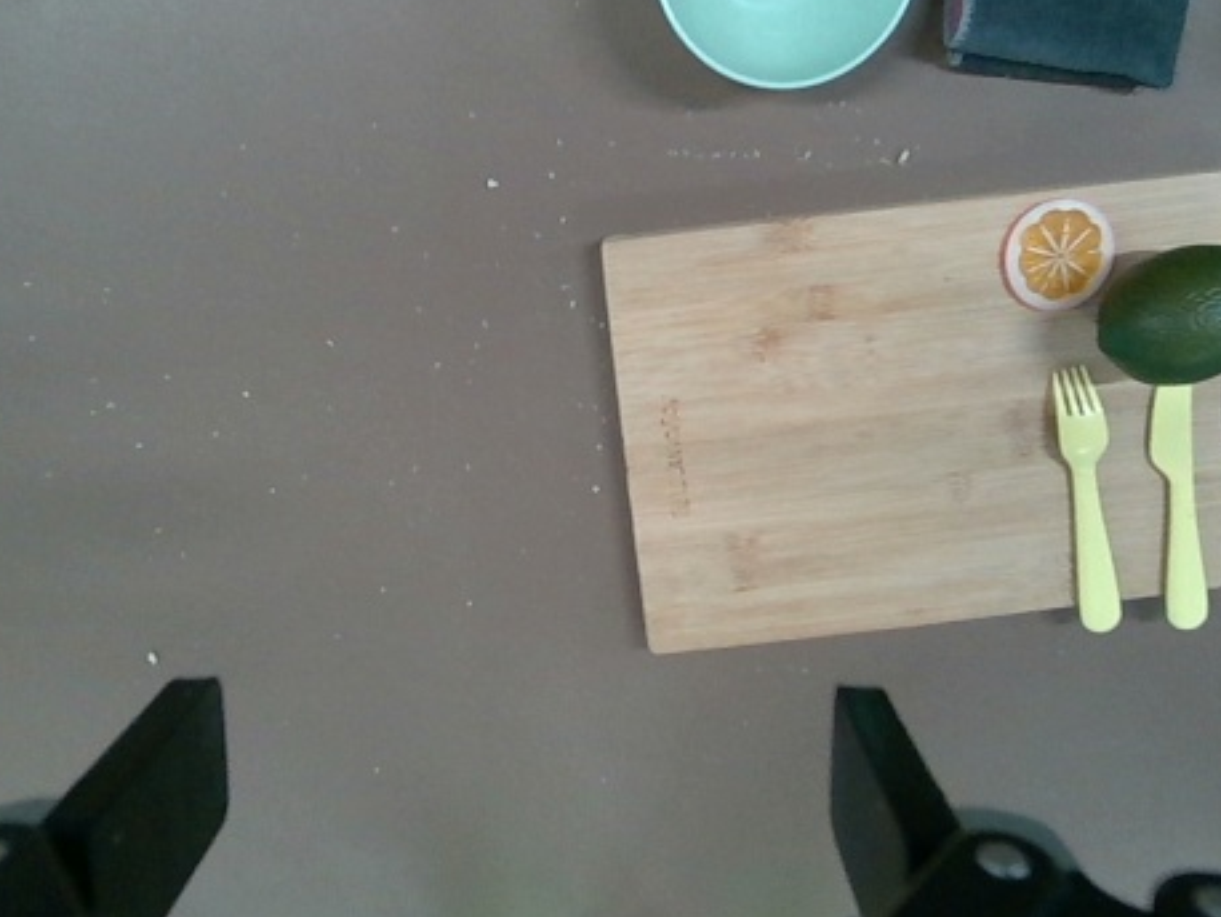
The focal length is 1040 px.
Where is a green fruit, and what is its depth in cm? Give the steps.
Pixel: (1190, 310)
Edge pixels: (1193, 246), (1193, 382)
Size in the image = 382 - 246 = 136 px
True size ≈ 6.5 cm
Depth = focal length * true size / size in the image = 1040 * 6.5 / 136 = 49.7 cm
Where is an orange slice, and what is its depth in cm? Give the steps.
Pixel: (1059, 249)
Edge pixels: (1003, 254), (1113, 254)
Size in the image = 1113 - 1003 = 110 px
True size ≈ 5.6 cm
Depth = focal length * true size / size in the image = 1040 * 5.6 / 110 = 52.9 cm
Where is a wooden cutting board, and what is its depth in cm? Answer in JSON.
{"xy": [833, 377], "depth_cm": 54.3}
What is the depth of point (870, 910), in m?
0.126
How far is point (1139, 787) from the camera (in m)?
0.621
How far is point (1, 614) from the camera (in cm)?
58.5
